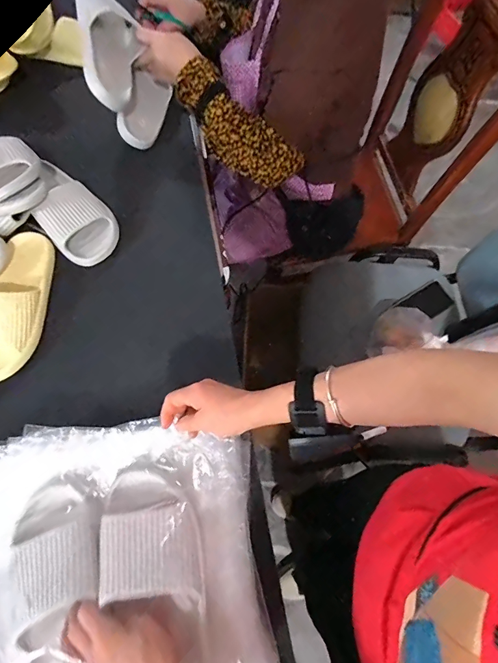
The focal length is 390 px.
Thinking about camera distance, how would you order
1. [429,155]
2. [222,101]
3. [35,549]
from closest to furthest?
[35,549]
[222,101]
[429,155]

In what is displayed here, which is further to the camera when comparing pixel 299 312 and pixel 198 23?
pixel 299 312

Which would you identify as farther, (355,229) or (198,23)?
(355,229)

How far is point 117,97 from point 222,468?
62.8cm

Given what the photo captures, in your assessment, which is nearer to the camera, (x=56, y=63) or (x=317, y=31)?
(x=317, y=31)

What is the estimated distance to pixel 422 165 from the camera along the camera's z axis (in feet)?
3.430

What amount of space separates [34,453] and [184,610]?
0.832 feet

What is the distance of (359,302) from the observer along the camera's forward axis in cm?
106.8

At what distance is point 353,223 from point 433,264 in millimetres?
231

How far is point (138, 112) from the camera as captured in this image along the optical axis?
2.500 ft

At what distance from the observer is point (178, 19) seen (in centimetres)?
79.9

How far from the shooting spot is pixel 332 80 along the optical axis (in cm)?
84.5

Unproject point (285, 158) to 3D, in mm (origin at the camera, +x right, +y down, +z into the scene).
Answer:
(63, -304, 688)

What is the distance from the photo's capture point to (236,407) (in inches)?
16.48

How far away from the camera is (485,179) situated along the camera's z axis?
171.7 cm

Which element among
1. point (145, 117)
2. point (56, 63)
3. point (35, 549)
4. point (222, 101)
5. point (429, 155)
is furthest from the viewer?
point (429, 155)

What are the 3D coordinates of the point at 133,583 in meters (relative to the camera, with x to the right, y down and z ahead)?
(-0.118, 0.257, 0.385)

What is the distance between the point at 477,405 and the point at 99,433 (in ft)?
1.343

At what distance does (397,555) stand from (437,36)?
113.9cm

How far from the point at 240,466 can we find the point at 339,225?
2.535ft

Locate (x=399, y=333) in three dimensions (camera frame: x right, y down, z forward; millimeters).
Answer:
(330, 6, 859)

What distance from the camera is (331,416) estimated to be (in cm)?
37.4

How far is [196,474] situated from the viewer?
1.543ft
